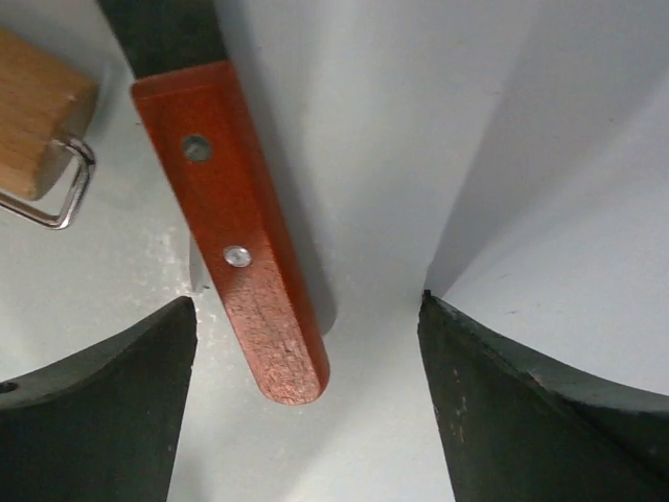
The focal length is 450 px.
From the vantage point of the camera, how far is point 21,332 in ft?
0.550

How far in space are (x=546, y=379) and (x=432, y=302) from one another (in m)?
0.055

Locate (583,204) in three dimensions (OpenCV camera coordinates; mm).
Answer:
(65, -12, 122)

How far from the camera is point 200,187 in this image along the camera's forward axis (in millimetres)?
103

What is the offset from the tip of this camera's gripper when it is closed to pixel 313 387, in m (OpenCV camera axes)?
(0.002, 0.029, 0.004)

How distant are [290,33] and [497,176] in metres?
0.061

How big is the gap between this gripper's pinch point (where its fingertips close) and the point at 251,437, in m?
0.111

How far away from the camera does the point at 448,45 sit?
9.5cm

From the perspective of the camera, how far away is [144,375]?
3.62 inches

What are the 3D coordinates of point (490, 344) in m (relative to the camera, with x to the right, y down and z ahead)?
(0.035, 0.021, 0.103)

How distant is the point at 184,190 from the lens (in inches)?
4.10

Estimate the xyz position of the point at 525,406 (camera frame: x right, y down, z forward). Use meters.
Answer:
(0.031, 0.025, 0.074)

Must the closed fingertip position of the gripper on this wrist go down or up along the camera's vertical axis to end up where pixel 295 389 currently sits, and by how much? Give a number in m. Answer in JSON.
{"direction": "down", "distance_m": 0.030}

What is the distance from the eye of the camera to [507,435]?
79mm

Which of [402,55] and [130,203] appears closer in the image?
[402,55]

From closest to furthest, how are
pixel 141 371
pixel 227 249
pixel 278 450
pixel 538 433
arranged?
pixel 538 433
pixel 141 371
pixel 227 249
pixel 278 450

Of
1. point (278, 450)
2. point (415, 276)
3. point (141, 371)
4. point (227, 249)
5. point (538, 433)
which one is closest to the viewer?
point (538, 433)

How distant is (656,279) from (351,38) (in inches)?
4.58

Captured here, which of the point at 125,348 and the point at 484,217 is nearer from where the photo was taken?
the point at 125,348

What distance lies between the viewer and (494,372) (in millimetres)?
87

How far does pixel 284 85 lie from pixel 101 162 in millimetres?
54

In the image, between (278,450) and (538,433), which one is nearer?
(538,433)

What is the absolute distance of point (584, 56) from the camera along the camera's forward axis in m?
0.096

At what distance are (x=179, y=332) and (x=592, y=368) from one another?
149 millimetres

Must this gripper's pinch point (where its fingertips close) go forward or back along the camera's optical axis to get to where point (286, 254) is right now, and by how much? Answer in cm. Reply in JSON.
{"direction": "back", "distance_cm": 2.6}

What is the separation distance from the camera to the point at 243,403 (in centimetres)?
19.9

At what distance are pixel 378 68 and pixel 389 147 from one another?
0.020 m
